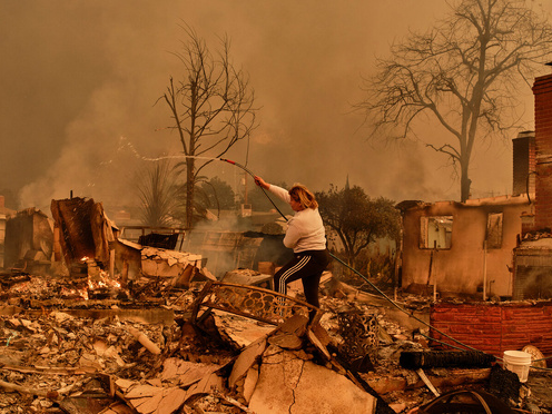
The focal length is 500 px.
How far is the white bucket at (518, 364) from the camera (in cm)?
523.8
